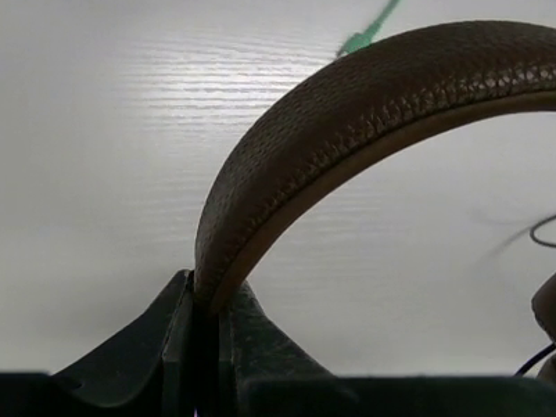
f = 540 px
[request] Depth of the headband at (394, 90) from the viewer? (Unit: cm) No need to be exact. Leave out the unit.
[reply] 10
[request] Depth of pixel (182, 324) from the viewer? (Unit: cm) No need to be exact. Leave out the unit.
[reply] 10
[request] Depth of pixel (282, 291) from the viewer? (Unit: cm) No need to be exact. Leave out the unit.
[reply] 32
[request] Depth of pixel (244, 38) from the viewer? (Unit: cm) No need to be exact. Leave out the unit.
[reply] 32
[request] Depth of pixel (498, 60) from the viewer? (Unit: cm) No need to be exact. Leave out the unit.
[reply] 10
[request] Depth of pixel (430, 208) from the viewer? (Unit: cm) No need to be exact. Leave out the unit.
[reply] 35
